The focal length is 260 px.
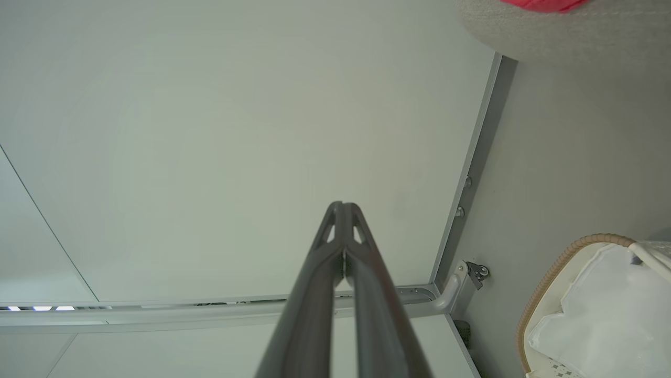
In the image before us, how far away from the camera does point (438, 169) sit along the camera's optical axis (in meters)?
0.703

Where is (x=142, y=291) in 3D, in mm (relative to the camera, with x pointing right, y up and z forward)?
(-633, -336, 824)

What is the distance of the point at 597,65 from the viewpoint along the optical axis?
18.4 cm

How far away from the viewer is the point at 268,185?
2.236 ft

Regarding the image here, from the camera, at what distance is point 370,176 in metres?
0.697

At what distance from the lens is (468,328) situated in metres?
0.810

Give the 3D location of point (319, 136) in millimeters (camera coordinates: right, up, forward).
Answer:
(-39, 127, 631)

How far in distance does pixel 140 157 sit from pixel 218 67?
0.294 m

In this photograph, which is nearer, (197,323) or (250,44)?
(250,44)

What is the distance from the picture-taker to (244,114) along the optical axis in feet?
1.937

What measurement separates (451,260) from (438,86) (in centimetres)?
61.1

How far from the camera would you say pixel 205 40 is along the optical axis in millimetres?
513

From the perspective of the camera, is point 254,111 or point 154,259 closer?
point 254,111

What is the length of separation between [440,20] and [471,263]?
24.26 inches

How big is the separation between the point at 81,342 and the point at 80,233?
31.5 cm

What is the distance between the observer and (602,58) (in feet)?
0.554

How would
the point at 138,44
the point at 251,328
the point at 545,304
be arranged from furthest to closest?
the point at 251,328, the point at 138,44, the point at 545,304

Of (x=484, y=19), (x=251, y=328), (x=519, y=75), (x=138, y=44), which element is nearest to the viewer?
(x=484, y=19)

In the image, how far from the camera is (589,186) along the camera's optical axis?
0.444m

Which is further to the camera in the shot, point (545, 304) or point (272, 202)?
point (272, 202)

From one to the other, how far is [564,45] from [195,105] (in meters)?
0.623

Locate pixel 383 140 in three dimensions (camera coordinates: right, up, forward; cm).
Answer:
(12.1, 12.2, 64.9)

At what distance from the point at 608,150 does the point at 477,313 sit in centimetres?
57.8
